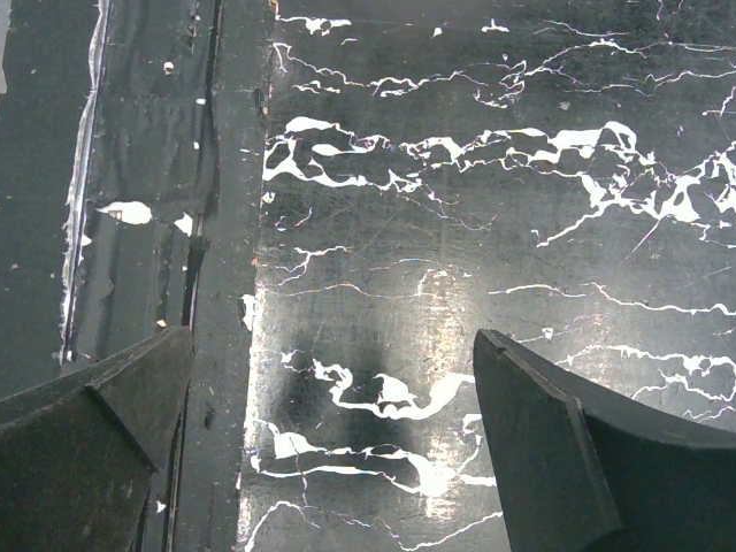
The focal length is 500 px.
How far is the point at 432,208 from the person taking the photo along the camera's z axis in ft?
0.930

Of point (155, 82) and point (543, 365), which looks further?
point (155, 82)

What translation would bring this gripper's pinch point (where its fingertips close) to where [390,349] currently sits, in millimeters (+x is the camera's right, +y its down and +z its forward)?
(24, 21, 122)

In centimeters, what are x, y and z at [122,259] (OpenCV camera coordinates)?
(-13.7, -0.9, 27.4)

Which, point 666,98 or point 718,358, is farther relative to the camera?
point 666,98

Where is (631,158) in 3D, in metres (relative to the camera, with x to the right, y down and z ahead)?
(0.153, -0.068, 0.293)

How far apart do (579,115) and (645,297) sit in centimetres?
11.1

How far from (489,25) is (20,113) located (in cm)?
27.9

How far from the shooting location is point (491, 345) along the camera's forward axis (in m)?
0.131

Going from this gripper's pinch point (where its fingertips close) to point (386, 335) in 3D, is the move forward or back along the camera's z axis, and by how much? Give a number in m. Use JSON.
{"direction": "forward", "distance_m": 0.123}

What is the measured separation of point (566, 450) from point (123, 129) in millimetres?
288

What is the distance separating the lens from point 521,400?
10.9 centimetres

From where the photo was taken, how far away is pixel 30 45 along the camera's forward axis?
11.23 inches

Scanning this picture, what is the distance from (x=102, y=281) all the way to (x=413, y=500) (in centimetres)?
20.6

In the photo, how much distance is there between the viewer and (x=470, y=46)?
0.298 metres

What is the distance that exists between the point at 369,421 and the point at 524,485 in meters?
0.165

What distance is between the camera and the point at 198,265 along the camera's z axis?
27.7 cm

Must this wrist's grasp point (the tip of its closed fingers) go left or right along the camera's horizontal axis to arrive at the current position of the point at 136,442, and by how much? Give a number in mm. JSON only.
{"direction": "left", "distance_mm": 40}

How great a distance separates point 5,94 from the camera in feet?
0.920

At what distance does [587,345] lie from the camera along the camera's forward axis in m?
0.276

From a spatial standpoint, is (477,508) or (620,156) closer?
(477,508)

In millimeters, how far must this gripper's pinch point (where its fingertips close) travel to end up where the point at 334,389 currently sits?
125

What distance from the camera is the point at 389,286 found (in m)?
0.276

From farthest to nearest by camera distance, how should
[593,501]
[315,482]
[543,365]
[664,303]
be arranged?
[664,303]
[315,482]
[543,365]
[593,501]

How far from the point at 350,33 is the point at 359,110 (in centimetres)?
4.9

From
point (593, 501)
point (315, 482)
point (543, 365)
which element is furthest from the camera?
point (315, 482)

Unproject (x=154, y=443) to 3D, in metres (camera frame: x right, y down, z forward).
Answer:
(-0.053, 0.041, 0.120)
